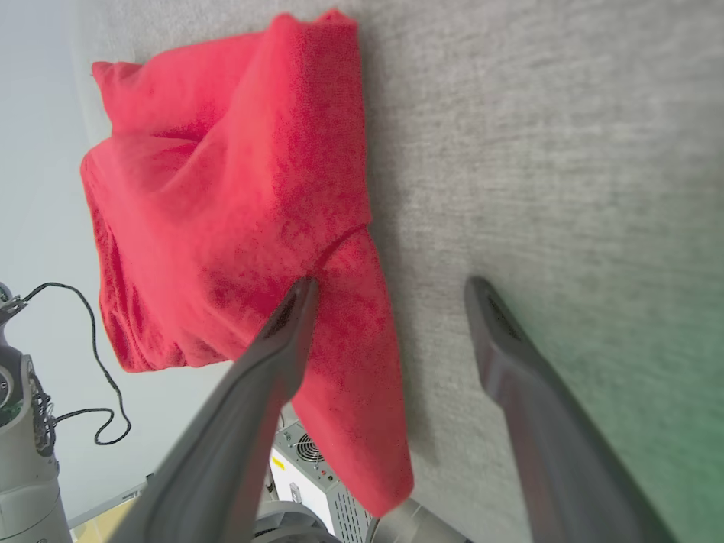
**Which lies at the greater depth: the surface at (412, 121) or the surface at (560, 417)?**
the surface at (412, 121)

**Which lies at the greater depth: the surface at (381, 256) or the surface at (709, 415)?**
the surface at (381, 256)

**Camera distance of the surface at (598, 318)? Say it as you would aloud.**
three inches

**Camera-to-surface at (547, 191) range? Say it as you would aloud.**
three inches

